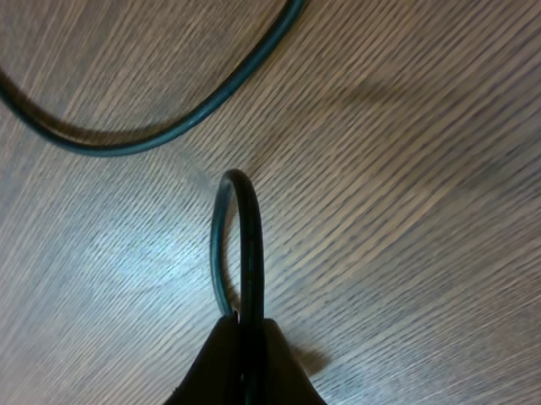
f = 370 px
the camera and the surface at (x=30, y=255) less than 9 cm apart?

no

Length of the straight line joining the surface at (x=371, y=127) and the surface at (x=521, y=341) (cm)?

9.9 cm

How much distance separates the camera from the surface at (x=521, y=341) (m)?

0.143 m

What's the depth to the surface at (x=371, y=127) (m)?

0.135 m

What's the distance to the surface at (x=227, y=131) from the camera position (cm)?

14.9 cm

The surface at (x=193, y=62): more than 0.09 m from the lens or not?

yes

